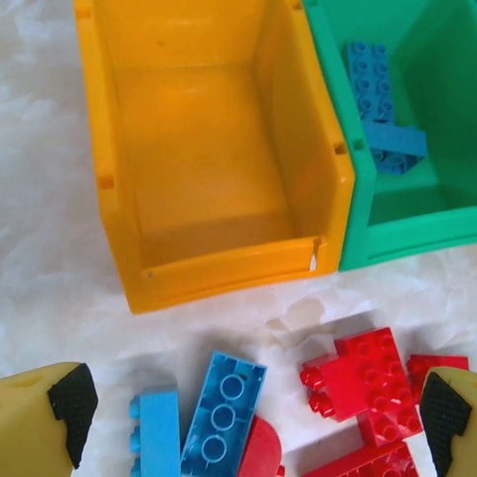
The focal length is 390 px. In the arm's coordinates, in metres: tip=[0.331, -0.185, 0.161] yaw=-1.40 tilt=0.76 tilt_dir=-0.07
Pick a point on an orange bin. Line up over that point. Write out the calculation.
Orange bin: at (222, 262)
Spot straight below the gripper: (204, 367)
Gap right in the image: about 0.004 m
Gap up in the image: about 0.054 m
Image right, in the arm's axes = (cos(yaw), sin(yaw)) = (cos(-1.40), sin(-1.40)) = (0.170, -0.985)
Image up, in the arm's axes = (-sin(yaw), cos(yaw)) = (0.985, 0.170)
Move = gap right * image right + gap up * image up = 0.004 * (0.170, -0.985) + 0.054 * (0.985, 0.170) = (0.054, 0.005) m
Target = tip + move = (0.331, -0.185) + (0.054, 0.005) = (0.385, -0.180) m
Distance to move = sqrt(0.054^2 + 0.005^2) = 0.054 m
Lined up to begin with (within 0.02 m)? 0.054 >= 0.02, so no
